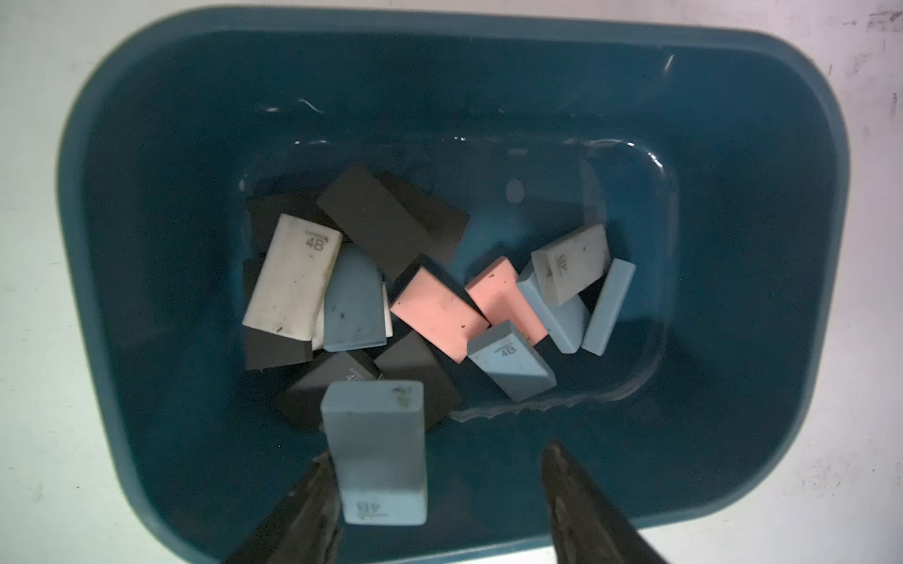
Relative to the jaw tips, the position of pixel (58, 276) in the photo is higher.
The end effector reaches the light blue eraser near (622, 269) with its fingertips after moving 8 cm right, 2 cm up and 7 cm forward.
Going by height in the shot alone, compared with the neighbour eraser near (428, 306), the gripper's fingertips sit lower.
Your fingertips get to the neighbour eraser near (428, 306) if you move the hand 1 cm left, 1 cm up and 7 cm forward.
